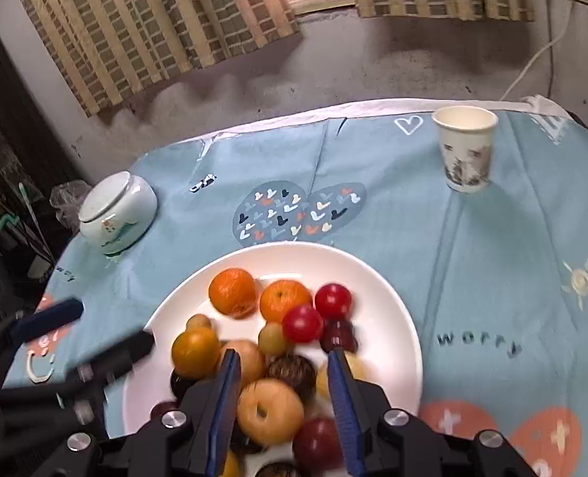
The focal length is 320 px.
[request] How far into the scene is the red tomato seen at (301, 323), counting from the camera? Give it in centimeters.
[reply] I'd say 22.9 cm.
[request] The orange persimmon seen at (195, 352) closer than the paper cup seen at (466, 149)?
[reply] yes
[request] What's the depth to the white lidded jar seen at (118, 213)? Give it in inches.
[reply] The depth is 16.4 in.
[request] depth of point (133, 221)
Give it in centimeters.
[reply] 43.4 cm, roughly.
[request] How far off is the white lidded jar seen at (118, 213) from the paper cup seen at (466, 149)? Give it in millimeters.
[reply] ~449 mm
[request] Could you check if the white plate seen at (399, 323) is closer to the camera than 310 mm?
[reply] yes
